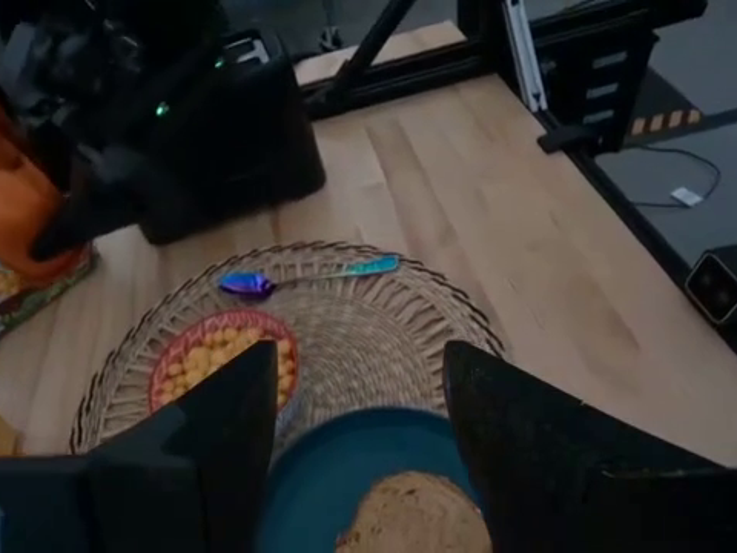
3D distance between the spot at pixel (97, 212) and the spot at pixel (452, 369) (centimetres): 31
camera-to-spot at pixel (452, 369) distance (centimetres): 10
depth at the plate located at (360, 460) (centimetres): 36
